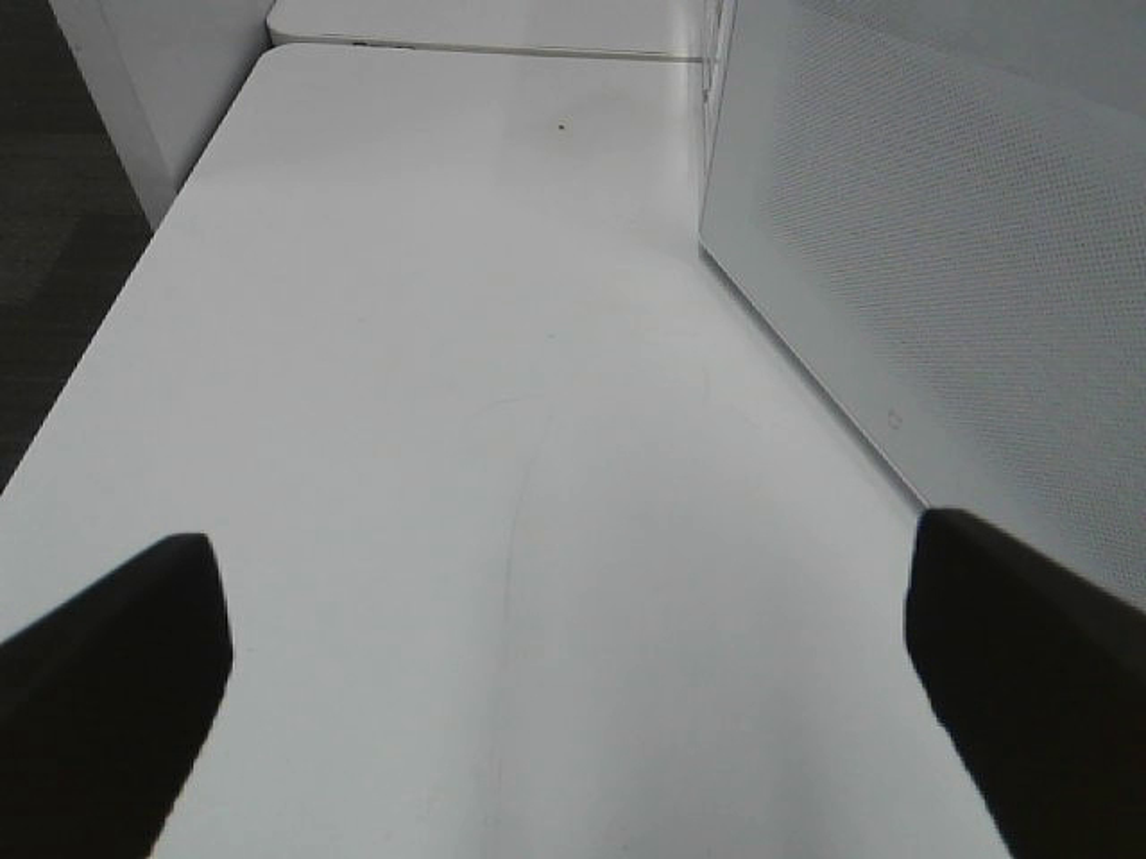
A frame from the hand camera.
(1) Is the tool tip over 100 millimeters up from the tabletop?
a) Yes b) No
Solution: a)
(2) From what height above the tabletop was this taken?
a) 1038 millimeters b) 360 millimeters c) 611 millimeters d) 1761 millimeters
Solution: b)
